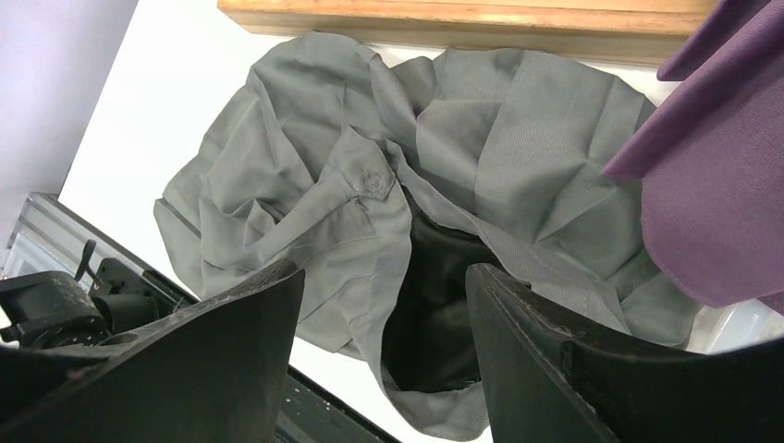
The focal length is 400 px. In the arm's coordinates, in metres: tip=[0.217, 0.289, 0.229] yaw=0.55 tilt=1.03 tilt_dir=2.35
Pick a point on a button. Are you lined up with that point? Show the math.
Button: pixel (374, 182)
Going straight down, the gripper lands at: (457, 267)
Gap right in the picture ≈ -0.077 m
Gap up in the picture ≈ 0.073 m
Picture right, in the arm's axes = (cos(yaw), sin(yaw)) = (cos(0.55), sin(0.55)) = (0.853, 0.523)
Picture up, in the arm's axes = (-sin(yaw), cos(yaw)) = (-0.523, 0.853)
Move = gap right · picture right + gap up · picture up = -0.077 · (0.853, 0.523) + 0.073 · (-0.523, 0.853) = (-0.104, 0.022) m
Target = tip + move = (0.217, 0.289) + (-0.104, 0.022) = (0.113, 0.311) m
Length of the move = √((-0.104)² + 0.022²) = 0.106 m
Lined up (within 0.02 m)? 0.106 ≥ 0.02, so no
